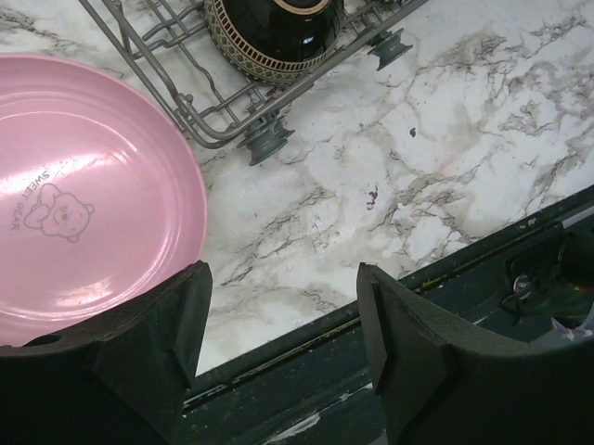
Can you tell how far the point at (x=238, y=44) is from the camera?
264 millimeters or so.
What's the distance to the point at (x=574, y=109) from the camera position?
The camera is 460 millimeters from the point at (x=574, y=109).
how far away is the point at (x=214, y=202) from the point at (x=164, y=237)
Looks like 51 millimeters.
